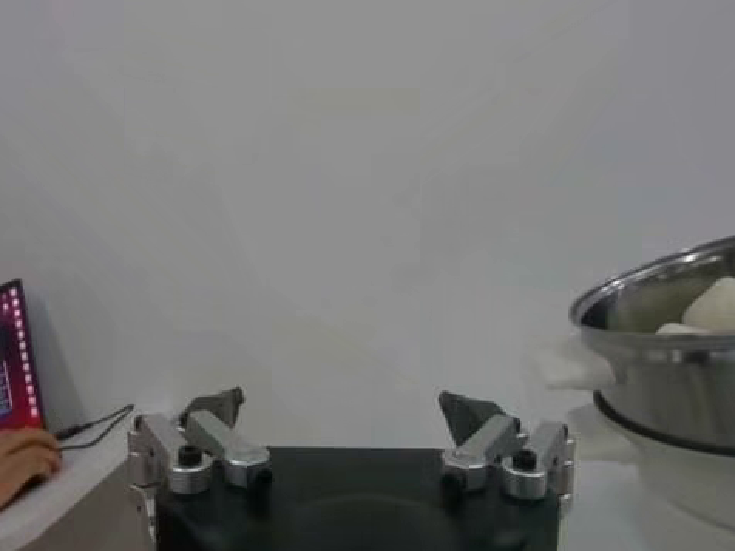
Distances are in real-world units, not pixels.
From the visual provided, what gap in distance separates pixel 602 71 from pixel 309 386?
1.865 feet

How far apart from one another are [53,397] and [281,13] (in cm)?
67.2

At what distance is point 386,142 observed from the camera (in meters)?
0.687

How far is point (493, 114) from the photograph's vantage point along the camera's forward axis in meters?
0.677

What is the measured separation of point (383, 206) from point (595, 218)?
0.901ft

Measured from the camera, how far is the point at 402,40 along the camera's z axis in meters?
0.673

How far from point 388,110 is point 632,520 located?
53.7 centimetres

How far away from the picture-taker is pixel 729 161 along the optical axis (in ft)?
2.219

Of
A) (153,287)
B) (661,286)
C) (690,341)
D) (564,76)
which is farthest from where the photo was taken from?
(153,287)

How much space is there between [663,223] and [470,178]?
0.827 ft

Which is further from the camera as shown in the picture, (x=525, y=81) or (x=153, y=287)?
(x=153, y=287)

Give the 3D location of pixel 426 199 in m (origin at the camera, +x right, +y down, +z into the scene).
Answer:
(0.078, -0.102, 0.692)

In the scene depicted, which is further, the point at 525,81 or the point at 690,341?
the point at 525,81

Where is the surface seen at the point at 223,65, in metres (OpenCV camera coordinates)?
(-0.201, -0.292, 0.689)

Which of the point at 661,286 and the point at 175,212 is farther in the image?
the point at 175,212

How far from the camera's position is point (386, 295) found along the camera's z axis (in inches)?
27.83

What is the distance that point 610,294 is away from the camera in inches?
19.16

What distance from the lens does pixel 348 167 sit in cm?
69.3

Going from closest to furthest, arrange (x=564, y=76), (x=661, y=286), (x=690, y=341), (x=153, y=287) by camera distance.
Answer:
(x=690, y=341)
(x=661, y=286)
(x=564, y=76)
(x=153, y=287)

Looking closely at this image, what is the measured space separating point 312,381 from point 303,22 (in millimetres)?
496

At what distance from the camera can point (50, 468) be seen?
54.4cm

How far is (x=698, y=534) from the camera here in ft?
1.178

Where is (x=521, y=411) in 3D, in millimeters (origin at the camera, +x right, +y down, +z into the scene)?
(207, 185, 711)
